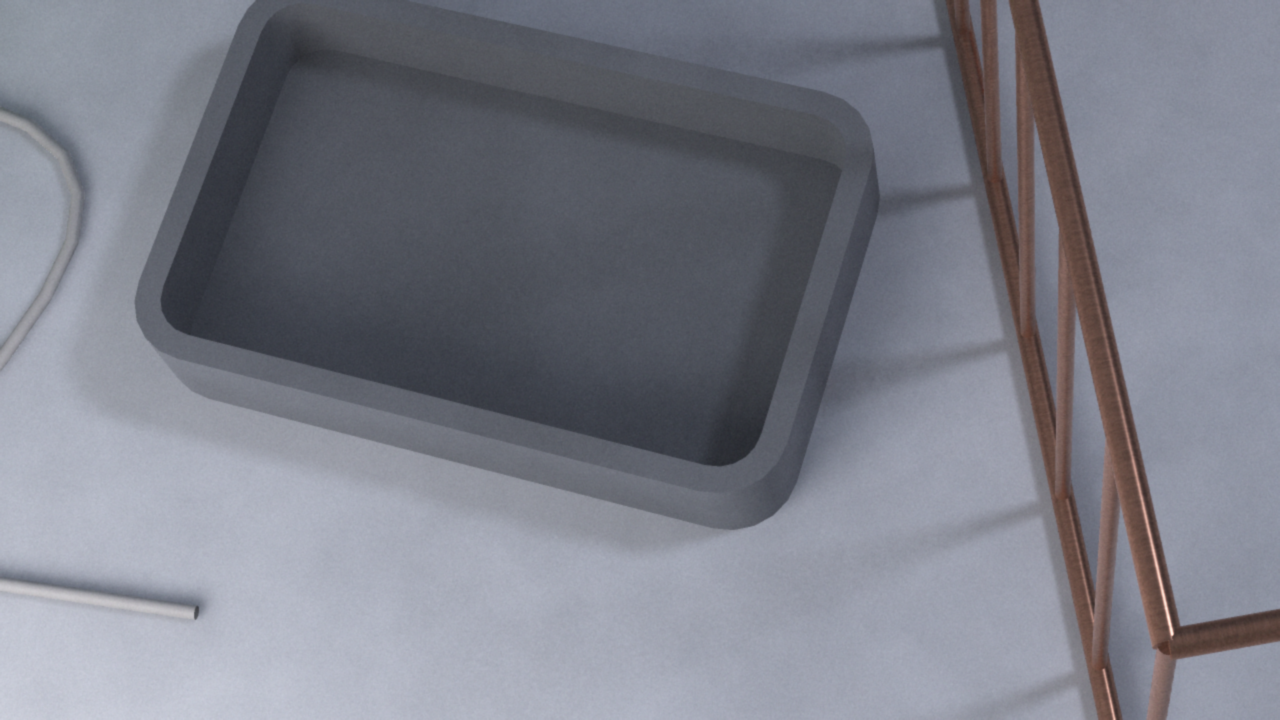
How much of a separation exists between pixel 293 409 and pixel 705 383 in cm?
11.1

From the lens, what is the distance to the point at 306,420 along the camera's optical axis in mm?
765

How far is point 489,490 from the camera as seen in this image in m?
0.75

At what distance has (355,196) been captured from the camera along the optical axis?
31.01 inches

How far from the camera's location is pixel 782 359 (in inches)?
29.67

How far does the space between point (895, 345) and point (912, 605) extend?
0.07 m

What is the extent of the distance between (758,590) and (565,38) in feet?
0.52

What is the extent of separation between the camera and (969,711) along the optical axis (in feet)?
2.35

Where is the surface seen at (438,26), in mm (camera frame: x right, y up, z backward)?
(-55, 91, -771)

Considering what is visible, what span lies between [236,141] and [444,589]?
0.14m

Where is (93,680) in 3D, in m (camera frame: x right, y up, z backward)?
(-0.145, -0.085, -0.750)

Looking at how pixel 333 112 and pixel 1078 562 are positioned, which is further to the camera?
pixel 333 112

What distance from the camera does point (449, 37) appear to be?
77.2 cm

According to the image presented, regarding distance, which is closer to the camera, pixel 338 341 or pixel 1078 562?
pixel 1078 562

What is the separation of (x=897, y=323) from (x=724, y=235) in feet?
0.17

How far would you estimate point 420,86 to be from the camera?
797 millimetres

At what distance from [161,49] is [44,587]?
16.3cm

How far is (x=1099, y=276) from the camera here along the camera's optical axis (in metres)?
0.55

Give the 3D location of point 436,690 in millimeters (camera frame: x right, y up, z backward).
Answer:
(-53, -86, -737)

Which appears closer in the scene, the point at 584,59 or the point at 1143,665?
the point at 1143,665

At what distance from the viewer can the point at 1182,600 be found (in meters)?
0.72
